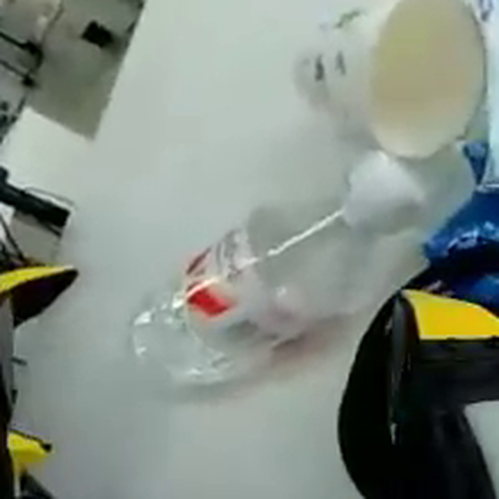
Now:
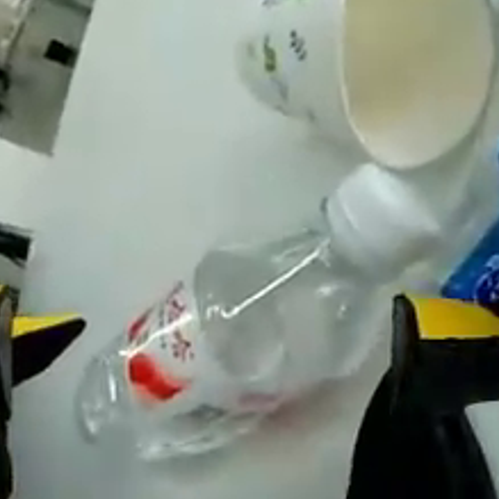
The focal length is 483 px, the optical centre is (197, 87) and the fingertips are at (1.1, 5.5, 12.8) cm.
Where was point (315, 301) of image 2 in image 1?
[329, 254]
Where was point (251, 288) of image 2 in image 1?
[284, 238]
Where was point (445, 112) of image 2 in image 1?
[441, 121]
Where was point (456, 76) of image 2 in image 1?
[452, 98]
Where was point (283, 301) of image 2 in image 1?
[305, 253]
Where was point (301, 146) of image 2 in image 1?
[333, 136]
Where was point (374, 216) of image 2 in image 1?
[380, 190]
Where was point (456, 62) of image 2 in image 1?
[453, 89]
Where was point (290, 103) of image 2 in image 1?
[331, 105]
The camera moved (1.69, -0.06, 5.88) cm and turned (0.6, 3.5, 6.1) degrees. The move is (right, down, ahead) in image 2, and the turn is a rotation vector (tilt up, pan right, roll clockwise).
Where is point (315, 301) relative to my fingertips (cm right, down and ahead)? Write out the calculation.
Same point in image 1: (329, 254)
Lens distortion: too large to triangulate
Estimated depth ≈ 13.6 cm
Right of the camera ≈ 3.7 cm
Down from the camera ≈ 6.6 cm
From the fingertips = (right, down, depth) - fingertips = (3.7, 6.6, 13.6) - (1.1, 5.5, 12.8) = (2.6, 1.1, 0.8) cm
Would closing now pinch that exact spot? maybe
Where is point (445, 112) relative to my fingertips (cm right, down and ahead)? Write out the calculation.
Same point in image 1: (441, 121)
Lens distortion: too large to triangulate
Estimated depth ≈ 13.4 cm
Right of the camera ≈ 7.6 cm
Down from the camera ≈ 0.8 cm
From the fingertips = (right, down, depth) - fingertips = (7.6, 0.8, 13.4) - (1.1, 5.5, 12.8) = (6.5, -4.7, 0.6) cm
Would closing now pinch that exact spot? no
